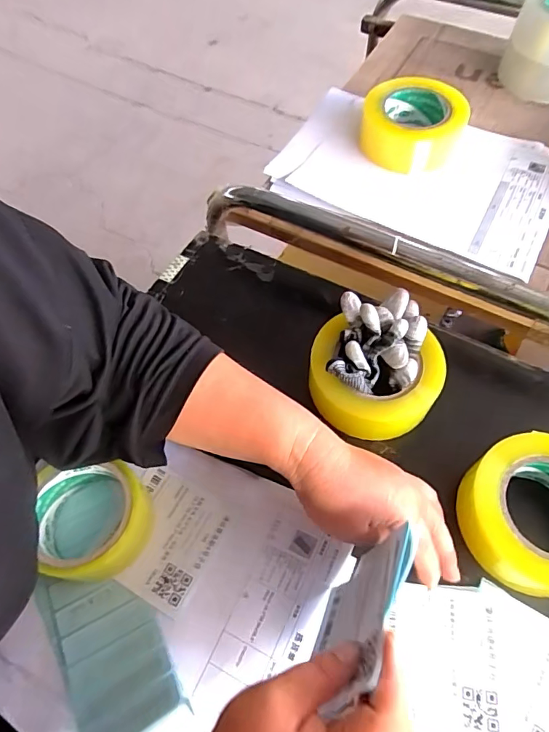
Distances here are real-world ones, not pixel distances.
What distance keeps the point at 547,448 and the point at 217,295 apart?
383mm

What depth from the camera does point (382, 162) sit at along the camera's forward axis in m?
0.576

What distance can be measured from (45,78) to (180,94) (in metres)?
0.557

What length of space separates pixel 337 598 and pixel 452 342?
30.1 centimetres

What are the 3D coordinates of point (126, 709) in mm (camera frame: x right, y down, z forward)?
(-106, 249, 325)

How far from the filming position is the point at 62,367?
0.290 meters

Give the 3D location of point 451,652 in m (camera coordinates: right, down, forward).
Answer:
(0.141, 0.227, 0.350)

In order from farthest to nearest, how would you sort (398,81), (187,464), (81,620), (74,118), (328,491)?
(74,118) → (398,81) → (187,464) → (81,620) → (328,491)

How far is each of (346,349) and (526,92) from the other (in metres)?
0.493

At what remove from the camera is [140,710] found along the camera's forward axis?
322 mm

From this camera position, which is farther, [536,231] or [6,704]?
[536,231]

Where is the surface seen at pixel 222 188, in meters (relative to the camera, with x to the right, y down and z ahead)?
(-0.059, -0.204, 0.540)

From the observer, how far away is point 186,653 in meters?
0.355

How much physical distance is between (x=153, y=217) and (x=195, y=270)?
1297mm

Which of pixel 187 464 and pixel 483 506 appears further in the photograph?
pixel 187 464

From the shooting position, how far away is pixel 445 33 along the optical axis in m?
0.704

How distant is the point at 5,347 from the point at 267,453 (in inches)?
7.29

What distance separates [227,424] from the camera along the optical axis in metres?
0.350

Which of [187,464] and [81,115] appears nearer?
[187,464]

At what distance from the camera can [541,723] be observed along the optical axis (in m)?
0.323

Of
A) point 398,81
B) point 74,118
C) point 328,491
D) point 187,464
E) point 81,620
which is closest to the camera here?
point 328,491

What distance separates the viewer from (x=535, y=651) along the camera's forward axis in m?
0.346

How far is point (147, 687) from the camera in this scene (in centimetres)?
33.3
